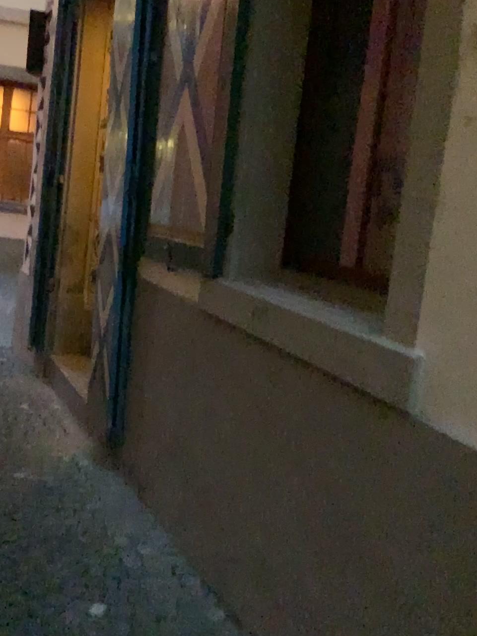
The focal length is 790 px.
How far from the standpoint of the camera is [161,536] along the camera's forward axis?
320 centimetres

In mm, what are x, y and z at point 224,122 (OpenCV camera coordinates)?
(-50, -720, 2893)

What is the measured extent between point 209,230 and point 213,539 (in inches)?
44.0

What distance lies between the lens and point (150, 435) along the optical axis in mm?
3518

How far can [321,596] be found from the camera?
7.21 ft

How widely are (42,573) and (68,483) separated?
0.87 m

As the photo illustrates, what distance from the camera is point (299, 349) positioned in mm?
2367

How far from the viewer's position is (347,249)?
105 inches

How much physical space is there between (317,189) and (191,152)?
54cm

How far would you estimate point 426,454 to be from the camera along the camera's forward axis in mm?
1837

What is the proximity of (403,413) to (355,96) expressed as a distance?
3.97 ft

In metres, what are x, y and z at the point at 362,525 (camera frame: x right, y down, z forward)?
(0.31, 0.52, 2.03)

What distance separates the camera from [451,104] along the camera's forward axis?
1.80 m

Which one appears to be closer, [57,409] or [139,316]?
[139,316]

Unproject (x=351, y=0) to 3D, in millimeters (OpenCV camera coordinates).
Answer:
(394, -1109, 2739)

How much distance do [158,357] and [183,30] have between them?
4.58 feet

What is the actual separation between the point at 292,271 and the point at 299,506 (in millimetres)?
913

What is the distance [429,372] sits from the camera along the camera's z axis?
1848mm

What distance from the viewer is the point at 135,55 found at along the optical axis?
3666 mm
